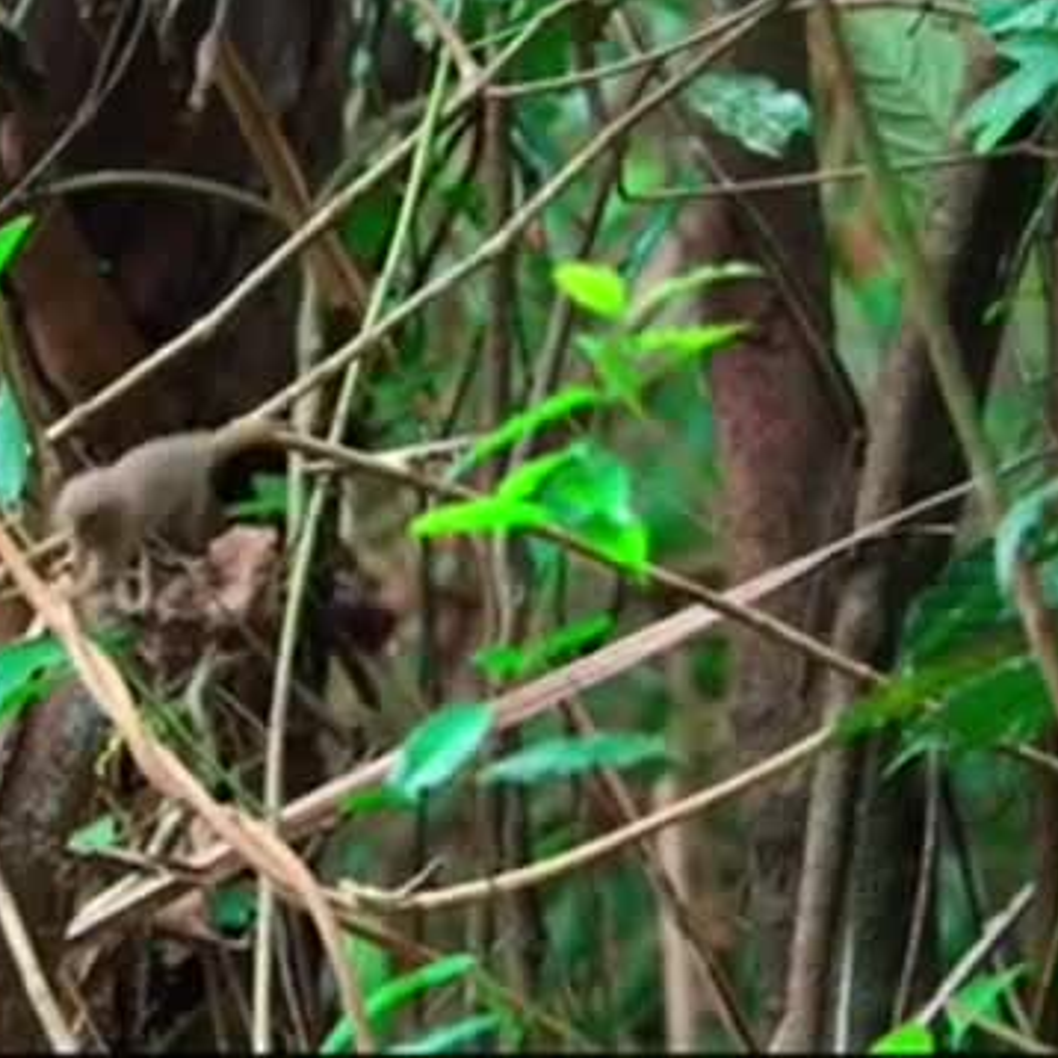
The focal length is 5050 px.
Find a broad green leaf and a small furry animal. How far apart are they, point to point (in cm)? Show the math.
Broad green leaf: pixel (908, 87), depth ~ 363.9 cm
Small furry animal: pixel (152, 497), depth ~ 258.9 cm
Difference across the image ~ 59.8 cm
Depth difference = 363.9 - 258.9 = 105.0 cm
Total distance = sqrt(difference across the image**2 + depth difference**2) = sqrt(59.8**2 + 105.0**2) = 120.8 cm
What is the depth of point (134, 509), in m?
2.582
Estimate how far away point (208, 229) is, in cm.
383.9
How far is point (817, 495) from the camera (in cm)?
371.8
